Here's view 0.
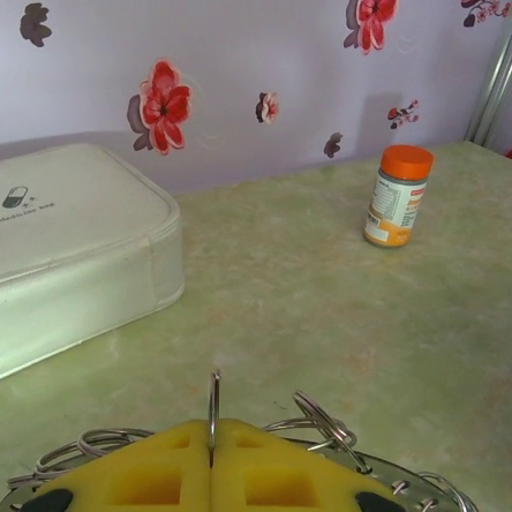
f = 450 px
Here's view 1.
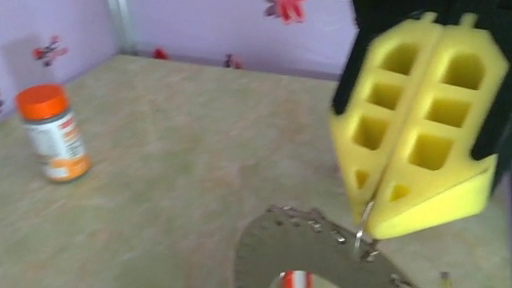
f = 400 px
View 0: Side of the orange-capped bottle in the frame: right.
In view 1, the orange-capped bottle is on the left.
